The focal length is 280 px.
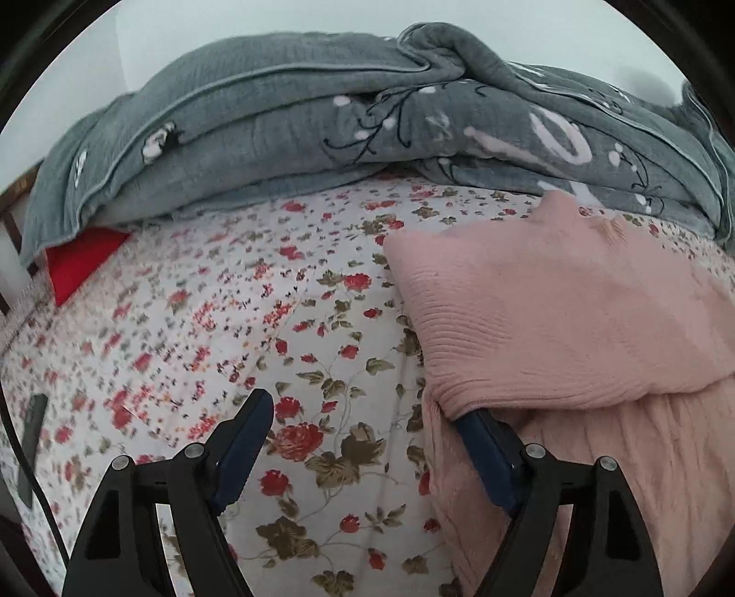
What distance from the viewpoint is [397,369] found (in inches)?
5.81

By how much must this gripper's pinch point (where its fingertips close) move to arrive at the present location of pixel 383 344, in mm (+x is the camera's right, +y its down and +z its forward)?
(12, -20, 30)

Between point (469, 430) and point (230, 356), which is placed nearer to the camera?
point (469, 430)

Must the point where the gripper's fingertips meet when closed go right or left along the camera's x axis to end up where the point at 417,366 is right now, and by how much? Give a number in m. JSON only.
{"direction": "right", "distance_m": 0.030}

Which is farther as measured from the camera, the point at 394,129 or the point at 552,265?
the point at 394,129

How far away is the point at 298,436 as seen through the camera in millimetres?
124

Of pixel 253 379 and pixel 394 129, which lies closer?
pixel 253 379

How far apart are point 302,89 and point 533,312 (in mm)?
325

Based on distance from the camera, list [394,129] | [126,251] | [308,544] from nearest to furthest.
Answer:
[308,544] → [394,129] → [126,251]

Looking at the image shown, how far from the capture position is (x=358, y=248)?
0.238m

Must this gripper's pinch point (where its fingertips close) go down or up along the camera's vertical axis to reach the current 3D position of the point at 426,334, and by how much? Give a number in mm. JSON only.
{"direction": "up", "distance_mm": 28}

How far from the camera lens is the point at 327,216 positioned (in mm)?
293

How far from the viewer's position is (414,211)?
10.90 inches

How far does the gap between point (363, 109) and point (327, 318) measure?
0.843 ft

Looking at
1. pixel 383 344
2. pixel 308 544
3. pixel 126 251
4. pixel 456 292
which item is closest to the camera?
pixel 308 544

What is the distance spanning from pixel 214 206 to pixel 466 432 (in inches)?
17.17

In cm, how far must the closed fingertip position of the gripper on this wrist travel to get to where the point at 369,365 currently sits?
2.3

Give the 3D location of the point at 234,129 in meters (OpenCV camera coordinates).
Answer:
(-0.157, -0.232, 0.262)

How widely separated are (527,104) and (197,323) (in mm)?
416

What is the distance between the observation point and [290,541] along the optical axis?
8.8 centimetres

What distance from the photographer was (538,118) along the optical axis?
0.713 feet

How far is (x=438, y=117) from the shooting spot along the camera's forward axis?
243mm

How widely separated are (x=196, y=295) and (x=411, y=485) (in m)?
0.228

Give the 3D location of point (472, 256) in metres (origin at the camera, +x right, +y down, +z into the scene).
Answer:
(0.069, -0.040, 0.166)

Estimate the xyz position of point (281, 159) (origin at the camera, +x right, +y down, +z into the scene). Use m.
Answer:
(-0.100, -0.196, 0.298)

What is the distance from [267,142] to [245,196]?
100 millimetres

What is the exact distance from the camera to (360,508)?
0.322 feet
